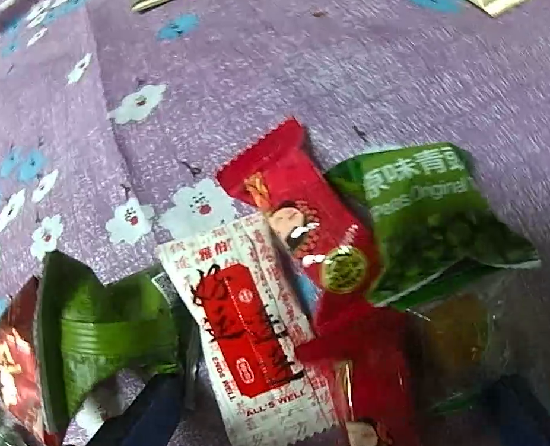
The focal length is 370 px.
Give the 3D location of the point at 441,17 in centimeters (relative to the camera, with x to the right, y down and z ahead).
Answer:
(7.2, -10.1, 14.0)

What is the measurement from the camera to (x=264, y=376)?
97mm

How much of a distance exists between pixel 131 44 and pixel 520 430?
23.7 cm

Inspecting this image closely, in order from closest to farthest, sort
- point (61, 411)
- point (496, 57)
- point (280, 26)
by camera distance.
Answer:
point (61, 411) < point (496, 57) < point (280, 26)

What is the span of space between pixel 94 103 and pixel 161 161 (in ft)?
0.216

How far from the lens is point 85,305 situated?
92mm

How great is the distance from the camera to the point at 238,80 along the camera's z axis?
0.477 feet

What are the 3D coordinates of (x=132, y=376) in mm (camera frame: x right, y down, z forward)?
(-53, 52, 116)

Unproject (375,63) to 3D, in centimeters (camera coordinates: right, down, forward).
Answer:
(3.8, -6.7, 13.7)

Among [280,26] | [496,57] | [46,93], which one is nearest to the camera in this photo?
[496,57]

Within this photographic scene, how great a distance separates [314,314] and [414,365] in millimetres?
34

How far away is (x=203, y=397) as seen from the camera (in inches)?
4.28

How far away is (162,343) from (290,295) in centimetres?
4.1

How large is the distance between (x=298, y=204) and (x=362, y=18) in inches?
4.05

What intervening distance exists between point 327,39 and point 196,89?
60 millimetres

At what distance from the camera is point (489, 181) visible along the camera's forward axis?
0.372 ft

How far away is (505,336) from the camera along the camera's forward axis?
9.6 centimetres

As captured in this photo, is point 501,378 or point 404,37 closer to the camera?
point 501,378

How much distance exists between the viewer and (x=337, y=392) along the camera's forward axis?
0.296ft

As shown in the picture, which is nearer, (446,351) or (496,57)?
(446,351)

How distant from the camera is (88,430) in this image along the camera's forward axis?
0.369 ft

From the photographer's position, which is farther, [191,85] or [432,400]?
[191,85]

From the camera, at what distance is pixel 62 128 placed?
16.4cm
